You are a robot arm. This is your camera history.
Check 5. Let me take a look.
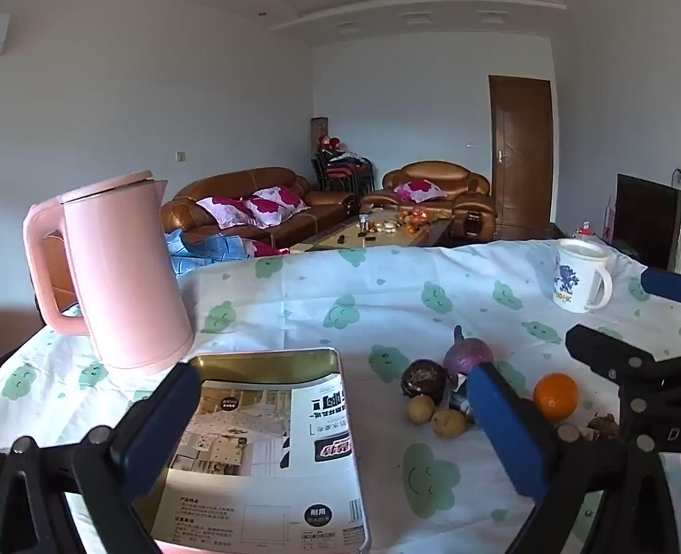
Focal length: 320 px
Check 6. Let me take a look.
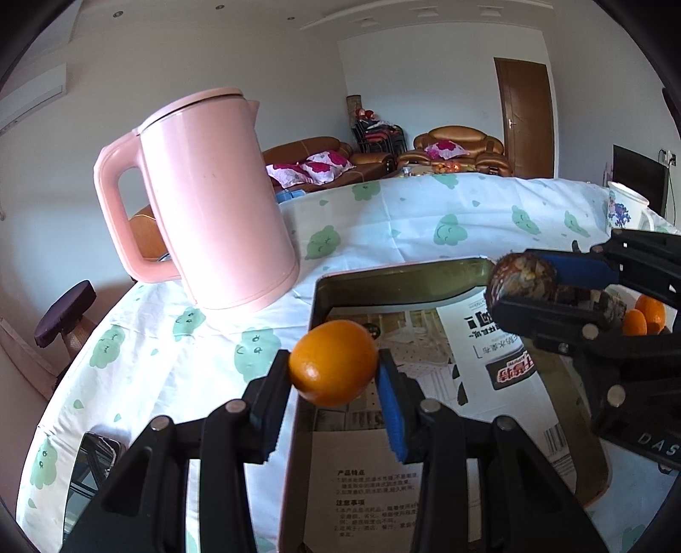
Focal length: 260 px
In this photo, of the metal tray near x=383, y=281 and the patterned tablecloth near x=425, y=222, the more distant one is the patterned tablecloth.
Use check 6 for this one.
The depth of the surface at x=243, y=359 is 0.21 m.
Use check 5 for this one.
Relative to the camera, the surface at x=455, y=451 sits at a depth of 0.22 m.
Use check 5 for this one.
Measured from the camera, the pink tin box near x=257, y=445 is 0.24 m away.
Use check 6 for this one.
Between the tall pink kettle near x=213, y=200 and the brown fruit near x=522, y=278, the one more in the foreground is the brown fruit.
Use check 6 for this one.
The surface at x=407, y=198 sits 0.36 m from the camera.
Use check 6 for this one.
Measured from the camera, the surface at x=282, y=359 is 0.11 m away.
